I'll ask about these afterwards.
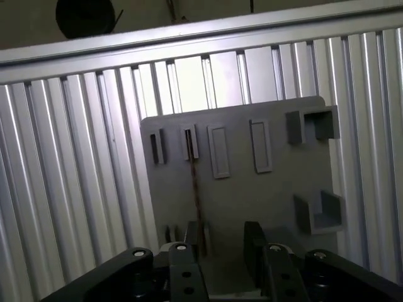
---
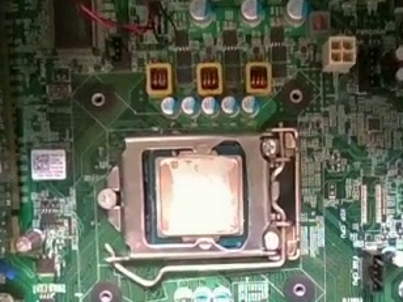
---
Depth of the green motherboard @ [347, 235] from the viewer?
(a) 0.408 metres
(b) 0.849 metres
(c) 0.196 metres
c
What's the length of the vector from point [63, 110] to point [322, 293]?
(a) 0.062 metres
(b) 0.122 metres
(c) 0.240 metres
b
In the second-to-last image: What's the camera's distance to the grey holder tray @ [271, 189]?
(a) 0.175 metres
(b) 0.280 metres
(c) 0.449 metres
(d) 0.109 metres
b
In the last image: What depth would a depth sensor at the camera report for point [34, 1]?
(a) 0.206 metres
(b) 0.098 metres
a
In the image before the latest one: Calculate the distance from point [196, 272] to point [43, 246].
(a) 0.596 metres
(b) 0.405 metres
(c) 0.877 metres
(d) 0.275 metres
d
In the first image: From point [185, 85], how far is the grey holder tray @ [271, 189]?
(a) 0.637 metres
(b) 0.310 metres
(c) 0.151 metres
c
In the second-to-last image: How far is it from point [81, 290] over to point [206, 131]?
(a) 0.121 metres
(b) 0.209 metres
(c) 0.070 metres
b
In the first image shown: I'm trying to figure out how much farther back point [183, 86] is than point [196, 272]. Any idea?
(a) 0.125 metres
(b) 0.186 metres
b
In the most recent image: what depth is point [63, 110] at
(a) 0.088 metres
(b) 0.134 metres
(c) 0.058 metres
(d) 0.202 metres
d
